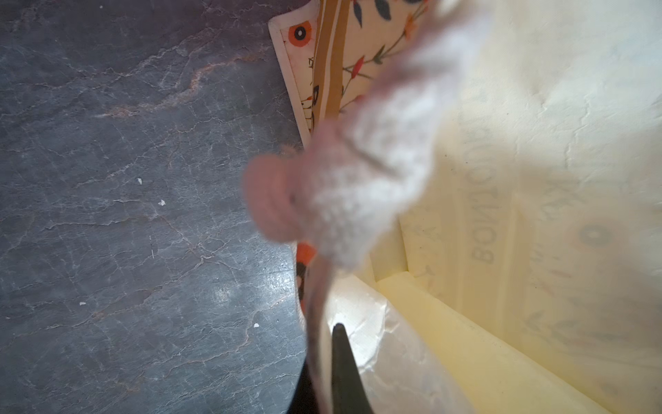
The image puts the surface at [255, 78] at a depth of 25 centimetres.
In terms of distance to the camera, between the surface at [64, 331] and the surface at [253, 391] the larger belongs to the surface at [253, 391].
Depth comparison of the surface at [71, 400] and the surface at [163, 48]: the farther is the surface at [71, 400].
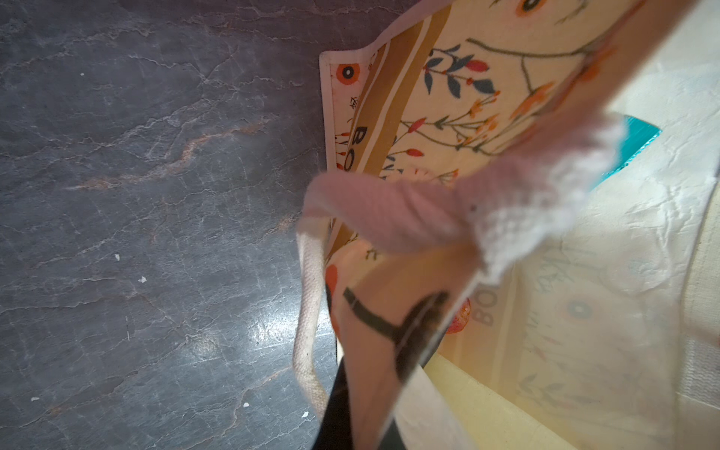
The image puts the surface at [99, 290] at a depth of 24 centimetres.
In terms of distance to the camera, between the surface at [282, 309] and the surface at [253, 111] the larger belongs to the surface at [282, 309].
Depth comparison of the surface at [120, 59] and the surface at [291, 307]: the farther is the surface at [291, 307].
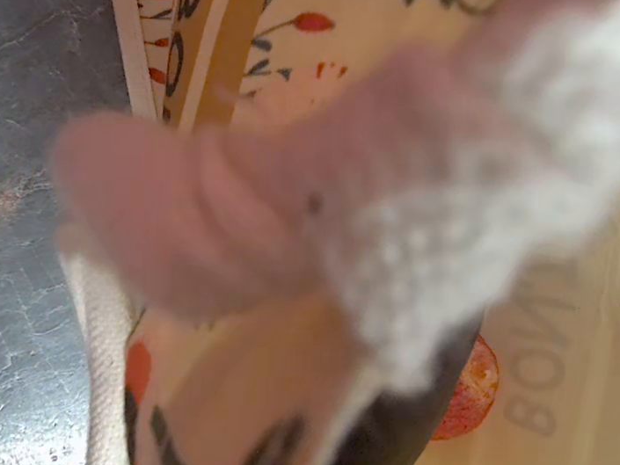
The image puts the surface at [26, 115] at a depth of 26 centimetres.
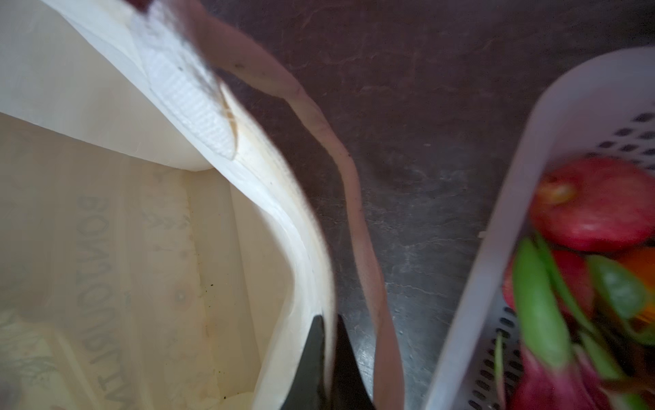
The image puts the surface at [514, 232] at a depth of 12 centimetres.
